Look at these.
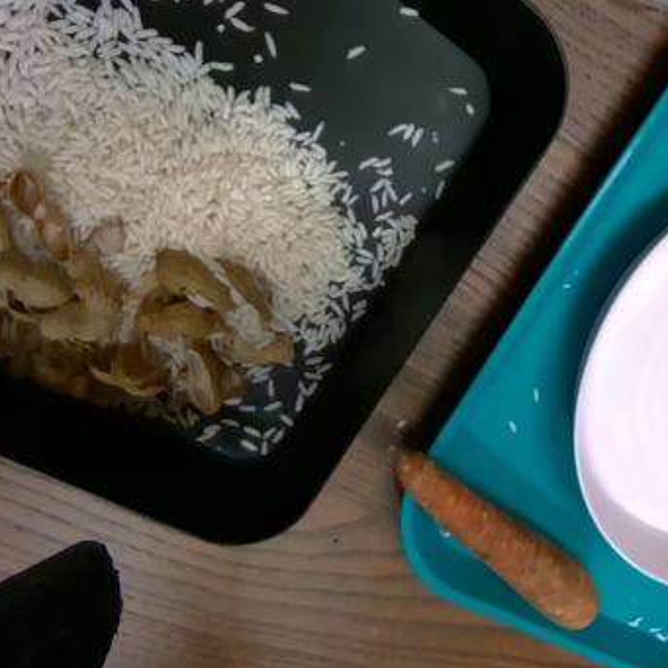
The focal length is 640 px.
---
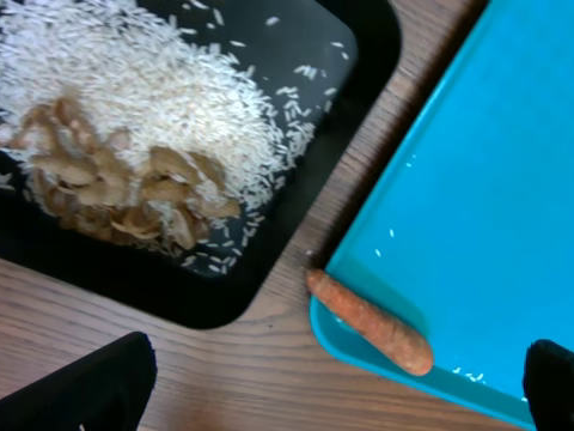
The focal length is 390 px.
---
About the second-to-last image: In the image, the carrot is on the right.
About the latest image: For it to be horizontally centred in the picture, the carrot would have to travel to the left.
